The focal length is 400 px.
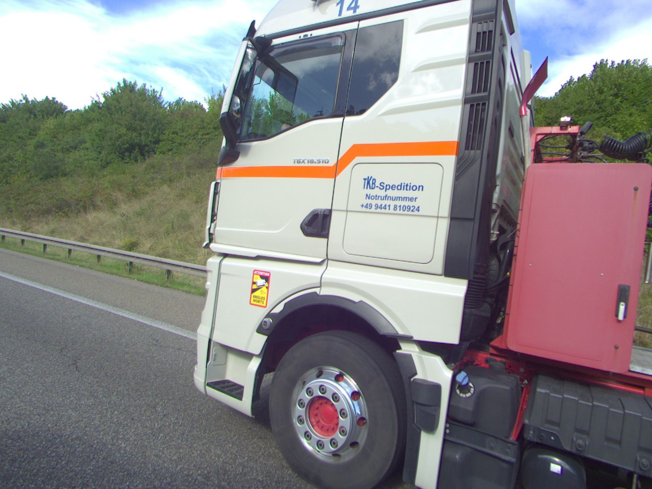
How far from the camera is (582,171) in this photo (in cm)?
219

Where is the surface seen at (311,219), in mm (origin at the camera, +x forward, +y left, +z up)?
(2730, 99, 165)

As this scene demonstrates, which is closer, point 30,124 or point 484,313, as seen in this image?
point 484,313

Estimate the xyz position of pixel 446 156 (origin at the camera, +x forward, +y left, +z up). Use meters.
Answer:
(2.29, -0.69, 0.48)

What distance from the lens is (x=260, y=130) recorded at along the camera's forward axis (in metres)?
2.97

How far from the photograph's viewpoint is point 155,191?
26.9 metres

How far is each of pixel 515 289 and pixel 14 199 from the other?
34582mm

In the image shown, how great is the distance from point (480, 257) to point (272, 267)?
1424 millimetres

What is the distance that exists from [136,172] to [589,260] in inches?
1294

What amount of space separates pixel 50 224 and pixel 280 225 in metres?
26.7

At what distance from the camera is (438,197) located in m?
2.31

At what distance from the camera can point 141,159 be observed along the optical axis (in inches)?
1382

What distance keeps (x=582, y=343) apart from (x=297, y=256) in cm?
176

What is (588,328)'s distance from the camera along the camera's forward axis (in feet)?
6.95

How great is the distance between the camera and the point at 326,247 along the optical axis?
266 cm

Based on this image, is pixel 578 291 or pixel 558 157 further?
pixel 558 157

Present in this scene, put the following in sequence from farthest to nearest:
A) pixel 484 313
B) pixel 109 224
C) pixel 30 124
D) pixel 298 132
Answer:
pixel 30 124 > pixel 109 224 > pixel 298 132 > pixel 484 313

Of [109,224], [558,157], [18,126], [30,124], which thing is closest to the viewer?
[558,157]

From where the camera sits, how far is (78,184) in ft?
98.6

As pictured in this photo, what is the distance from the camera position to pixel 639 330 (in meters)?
2.01

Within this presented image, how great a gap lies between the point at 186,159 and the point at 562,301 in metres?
32.9

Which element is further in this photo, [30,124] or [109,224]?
[30,124]

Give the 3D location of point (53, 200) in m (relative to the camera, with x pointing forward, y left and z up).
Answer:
(25.38, 16.80, 2.62)
